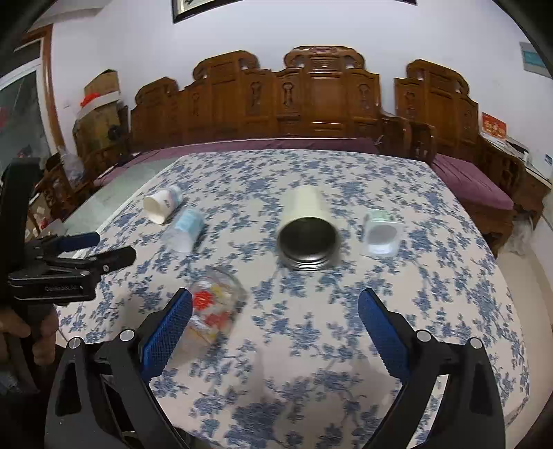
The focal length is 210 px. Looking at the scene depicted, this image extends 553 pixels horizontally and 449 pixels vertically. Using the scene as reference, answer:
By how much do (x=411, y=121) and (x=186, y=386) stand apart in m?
1.080

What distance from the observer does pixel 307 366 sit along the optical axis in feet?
0.650

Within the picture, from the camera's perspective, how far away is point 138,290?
292 mm

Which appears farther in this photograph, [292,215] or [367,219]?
[367,219]

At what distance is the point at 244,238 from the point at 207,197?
199mm

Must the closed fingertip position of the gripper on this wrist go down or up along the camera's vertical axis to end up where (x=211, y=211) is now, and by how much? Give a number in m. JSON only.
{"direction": "up", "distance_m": 0.082}

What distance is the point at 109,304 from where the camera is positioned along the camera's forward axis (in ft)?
0.880

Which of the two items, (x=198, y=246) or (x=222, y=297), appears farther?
(x=198, y=246)

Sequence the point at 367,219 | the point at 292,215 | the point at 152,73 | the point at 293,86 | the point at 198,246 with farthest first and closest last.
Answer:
the point at 152,73 → the point at 293,86 → the point at 198,246 → the point at 367,219 → the point at 292,215

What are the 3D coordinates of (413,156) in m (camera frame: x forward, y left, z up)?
(0.766, -0.623, 0.345)

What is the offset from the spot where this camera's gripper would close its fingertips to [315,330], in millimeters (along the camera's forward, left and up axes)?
(103, -47, -80)

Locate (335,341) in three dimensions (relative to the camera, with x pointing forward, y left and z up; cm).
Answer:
(21.8, -7.0, -12.6)

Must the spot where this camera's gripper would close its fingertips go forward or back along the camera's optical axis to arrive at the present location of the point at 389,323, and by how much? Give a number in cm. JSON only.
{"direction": "back", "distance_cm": 5.0}

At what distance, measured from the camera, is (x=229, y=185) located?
0.540 meters

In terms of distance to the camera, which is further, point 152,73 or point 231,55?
point 152,73

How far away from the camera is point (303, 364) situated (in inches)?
7.91

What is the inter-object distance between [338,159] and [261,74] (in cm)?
101.3

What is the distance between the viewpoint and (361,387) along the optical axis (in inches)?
6.65

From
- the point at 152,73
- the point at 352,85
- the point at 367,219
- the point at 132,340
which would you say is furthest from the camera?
the point at 152,73

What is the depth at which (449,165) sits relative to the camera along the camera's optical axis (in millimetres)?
816

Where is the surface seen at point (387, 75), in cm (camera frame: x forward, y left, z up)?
(94.6, -72.0, 101.2)

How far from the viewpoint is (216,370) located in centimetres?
20.0

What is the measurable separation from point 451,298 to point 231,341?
318 millimetres

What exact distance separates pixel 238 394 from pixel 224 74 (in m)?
1.661

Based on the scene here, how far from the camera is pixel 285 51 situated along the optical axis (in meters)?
1.023

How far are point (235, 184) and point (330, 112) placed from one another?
3.227ft

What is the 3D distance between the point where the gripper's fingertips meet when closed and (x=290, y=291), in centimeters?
15.9
